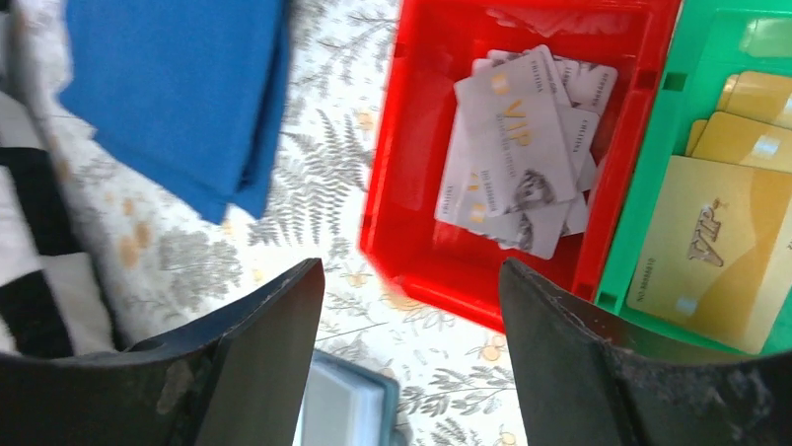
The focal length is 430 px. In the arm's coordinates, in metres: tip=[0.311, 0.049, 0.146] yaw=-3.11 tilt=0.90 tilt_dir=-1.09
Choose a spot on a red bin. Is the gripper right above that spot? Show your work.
Red bin: pixel (424, 260)
Going straight down, the gripper lands at: (510, 228)
Error right in the picture ≈ -0.055 m
Error up in the picture ≈ -0.023 m
Picture right, in the arm's axes = (cos(yaw), sin(yaw)) = (cos(-3.11), sin(-3.11)) = (-1.000, -0.032)
Picture up, in the arm's axes = (-sin(yaw), cos(yaw)) = (0.032, -1.000)
Move = error right × picture right + error up × picture up = -0.055 × (-1.000, -0.032) + (-0.023) × (0.032, -1.000) = (0.054, 0.025) m
New position = tip + move = (0.311, 0.049) + (0.054, 0.025) = (0.365, 0.074) m
Distance to move = √(0.054² + 0.025²) = 0.060 m
Lined up (within 0.02 m)? 0.060 ≥ 0.02, so no
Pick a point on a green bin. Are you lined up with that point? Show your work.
Green bin: pixel (680, 41)
Going straight down, the gripper lands at: (510, 228)
Error right in the picture ≈ 0.081 m
Error up in the picture ≈ 0.079 m
Picture right, in the arm's axes = (cos(yaw), sin(yaw)) = (cos(-3.11), sin(-3.11)) = (-1.000, -0.032)
Picture up, in the arm's axes = (-sin(yaw), cos(yaw)) = (0.032, -1.000)
Move = error right × picture right + error up × picture up = 0.081 × (-1.000, -0.032) + 0.079 × (0.032, -1.000) = (-0.078, -0.082) m
New position = tip + move = (0.311, 0.049) + (-0.078, -0.082) = (0.233, -0.033) m
Distance to move = √((-0.078)² + (-0.082)²) = 0.113 m
Lined up (within 0.02 m)? 0.113 ≥ 0.02, so no
